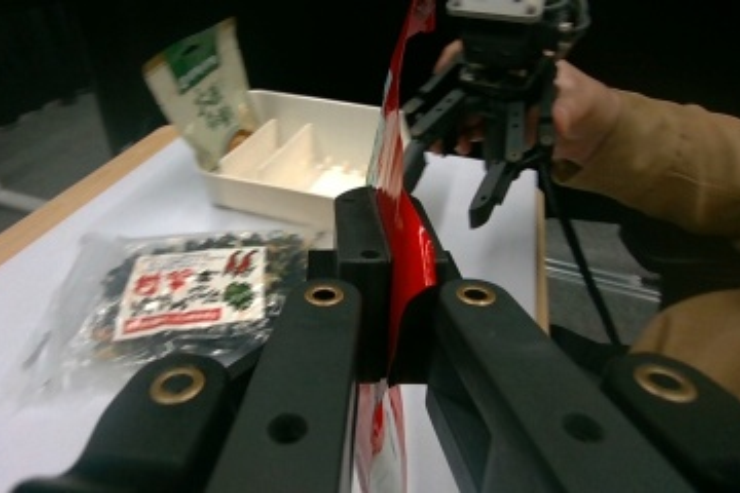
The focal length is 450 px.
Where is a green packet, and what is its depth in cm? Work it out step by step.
Pixel: (196, 72)
Edge pixels: (185, 40), (237, 145)
Size in the image = sqrt((237 - 185)**2 + (145 - 40)**2) = 117 px
Actual size ~ 12.2 cm
Depth = focal length * actual size / size in the image = 450 * 12.2 / 117 = 46.9 cm
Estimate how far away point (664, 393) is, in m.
0.059
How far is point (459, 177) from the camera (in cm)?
58.4
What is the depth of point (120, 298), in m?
0.379
